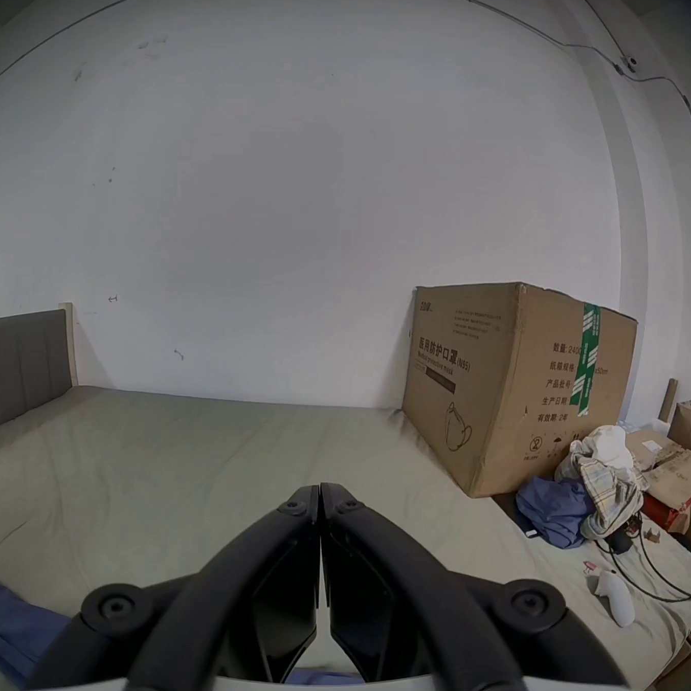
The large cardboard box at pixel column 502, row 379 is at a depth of 539 mm.
